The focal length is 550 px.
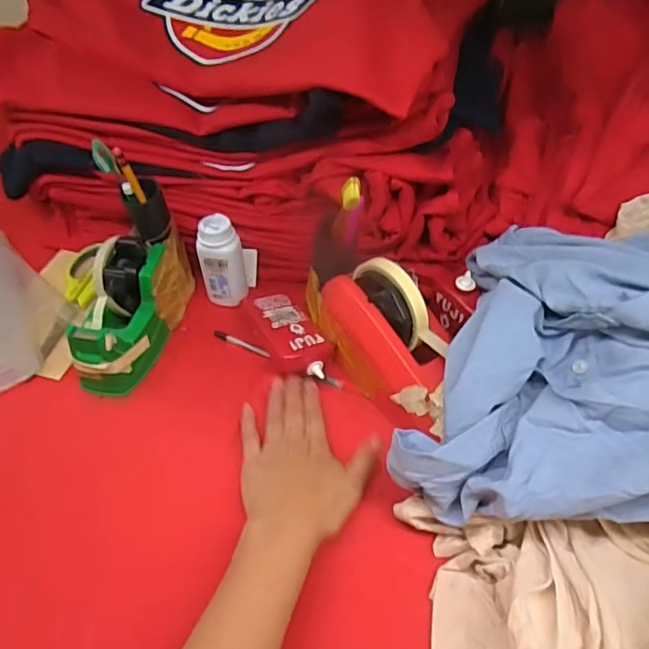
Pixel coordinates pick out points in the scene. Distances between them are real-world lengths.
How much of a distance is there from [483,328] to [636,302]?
0.331 ft

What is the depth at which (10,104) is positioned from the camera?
58.3 cm

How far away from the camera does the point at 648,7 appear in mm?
594

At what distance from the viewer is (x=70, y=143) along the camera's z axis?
0.609m

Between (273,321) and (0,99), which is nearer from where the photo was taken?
(273,321)

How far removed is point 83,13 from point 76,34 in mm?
29

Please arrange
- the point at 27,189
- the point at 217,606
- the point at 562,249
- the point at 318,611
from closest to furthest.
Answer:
1. the point at 217,606
2. the point at 318,611
3. the point at 562,249
4. the point at 27,189

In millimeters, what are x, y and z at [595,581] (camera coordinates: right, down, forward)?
(172, 163, 346)

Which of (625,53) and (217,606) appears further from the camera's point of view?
(625,53)

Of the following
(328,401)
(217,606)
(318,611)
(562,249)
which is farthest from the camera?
(328,401)

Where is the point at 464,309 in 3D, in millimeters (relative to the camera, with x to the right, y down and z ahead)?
(120, -13, 469)

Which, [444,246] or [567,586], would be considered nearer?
[567,586]

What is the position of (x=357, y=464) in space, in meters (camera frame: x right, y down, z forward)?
(0.027, 0.115, 0.447)

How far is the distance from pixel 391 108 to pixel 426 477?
0.285 m

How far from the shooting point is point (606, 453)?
348 mm

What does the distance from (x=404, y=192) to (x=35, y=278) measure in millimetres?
402

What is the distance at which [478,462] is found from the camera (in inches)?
15.08

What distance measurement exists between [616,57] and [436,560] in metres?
0.524

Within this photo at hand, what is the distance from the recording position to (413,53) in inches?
18.05

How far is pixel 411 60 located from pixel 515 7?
0.860m

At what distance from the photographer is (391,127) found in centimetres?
47.8

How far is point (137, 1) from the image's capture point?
610mm

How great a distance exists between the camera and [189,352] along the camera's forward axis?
562 millimetres
